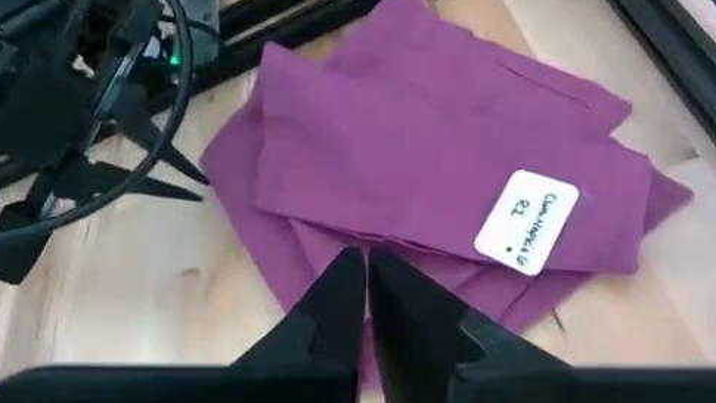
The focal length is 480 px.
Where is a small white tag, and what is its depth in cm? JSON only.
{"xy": [523, 228], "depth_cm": 25.0}
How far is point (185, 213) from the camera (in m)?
0.381
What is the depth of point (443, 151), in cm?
29.8
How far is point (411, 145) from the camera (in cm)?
30.8
